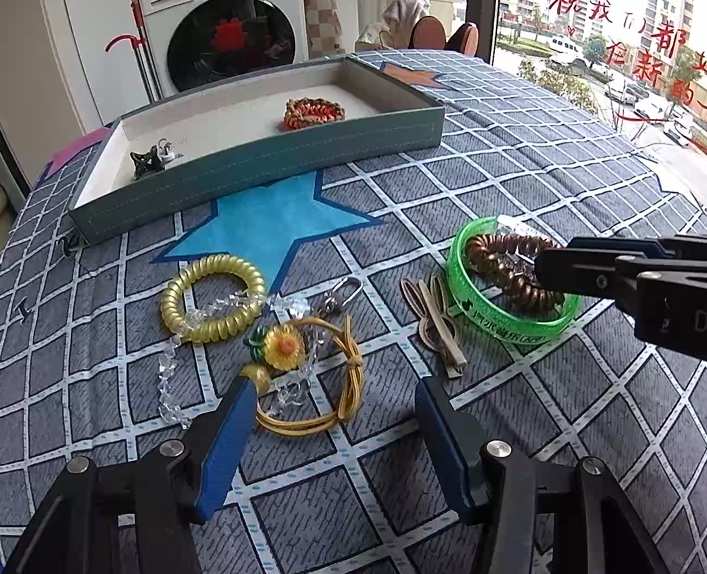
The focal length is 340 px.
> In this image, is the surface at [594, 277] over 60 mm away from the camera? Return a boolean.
true
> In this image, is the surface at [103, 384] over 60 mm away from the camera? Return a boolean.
true
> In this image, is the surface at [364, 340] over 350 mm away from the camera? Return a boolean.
false
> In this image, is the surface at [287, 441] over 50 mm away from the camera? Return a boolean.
true
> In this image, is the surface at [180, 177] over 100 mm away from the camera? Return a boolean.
true
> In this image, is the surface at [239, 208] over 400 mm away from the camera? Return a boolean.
false
